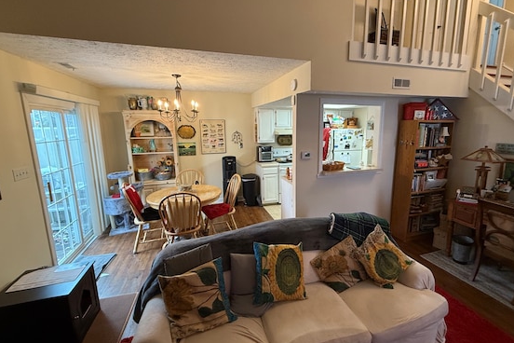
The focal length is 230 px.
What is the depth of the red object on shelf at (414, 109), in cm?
323.6
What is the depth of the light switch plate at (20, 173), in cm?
214.0
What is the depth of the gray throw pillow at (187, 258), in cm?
159.2
